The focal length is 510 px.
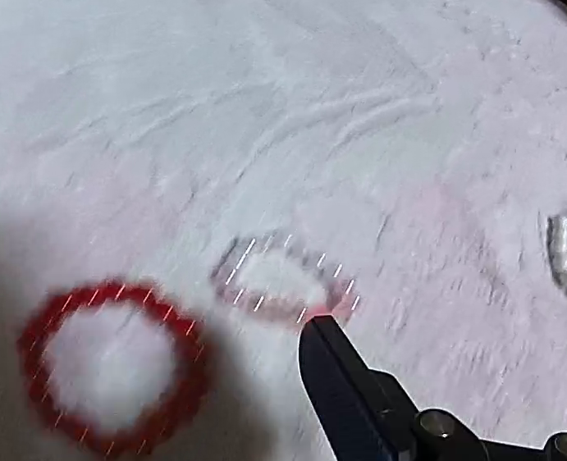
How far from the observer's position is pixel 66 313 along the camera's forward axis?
0.158 m

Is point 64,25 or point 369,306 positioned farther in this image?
point 64,25

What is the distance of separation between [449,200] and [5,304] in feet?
0.639

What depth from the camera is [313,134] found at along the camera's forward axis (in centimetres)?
23.6

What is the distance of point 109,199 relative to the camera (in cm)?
18.8

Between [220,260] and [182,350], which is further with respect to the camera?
[220,260]

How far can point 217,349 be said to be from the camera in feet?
0.537

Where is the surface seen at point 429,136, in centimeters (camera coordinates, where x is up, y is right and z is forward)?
(4.7, 7.9, 25.7)

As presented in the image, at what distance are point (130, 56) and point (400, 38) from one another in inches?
7.23

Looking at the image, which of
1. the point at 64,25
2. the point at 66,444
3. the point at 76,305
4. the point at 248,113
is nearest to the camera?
the point at 66,444

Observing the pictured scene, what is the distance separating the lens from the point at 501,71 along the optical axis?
13.18 inches

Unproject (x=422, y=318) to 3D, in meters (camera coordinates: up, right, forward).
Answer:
(-0.034, 0.056, 0.190)

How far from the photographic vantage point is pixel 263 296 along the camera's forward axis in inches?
7.06

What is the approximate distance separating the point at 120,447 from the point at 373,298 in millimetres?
105

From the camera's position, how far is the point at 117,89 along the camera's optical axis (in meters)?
0.229

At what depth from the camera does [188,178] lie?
20.3cm

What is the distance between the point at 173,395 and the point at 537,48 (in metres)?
0.408

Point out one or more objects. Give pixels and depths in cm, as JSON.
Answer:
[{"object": "pink-white cloth", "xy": [140, 86], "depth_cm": 23.4}]
